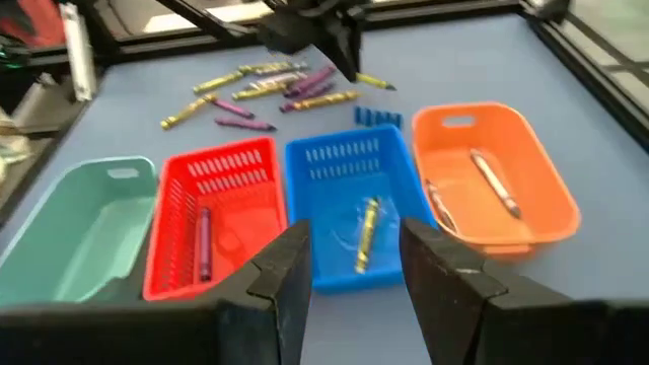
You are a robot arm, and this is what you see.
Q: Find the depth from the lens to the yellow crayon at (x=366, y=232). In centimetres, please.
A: About 30.8 centimetres from the camera.
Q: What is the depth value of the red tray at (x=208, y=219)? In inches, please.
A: The camera is 13.4 inches from the red tray at (x=208, y=219).
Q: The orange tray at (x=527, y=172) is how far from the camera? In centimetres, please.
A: 30.0 centimetres, roughly.
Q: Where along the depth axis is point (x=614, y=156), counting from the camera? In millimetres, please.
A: 343 millimetres or so.
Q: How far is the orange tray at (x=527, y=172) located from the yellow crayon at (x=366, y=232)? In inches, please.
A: ~6.2 inches
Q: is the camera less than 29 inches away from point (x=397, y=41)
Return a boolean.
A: True
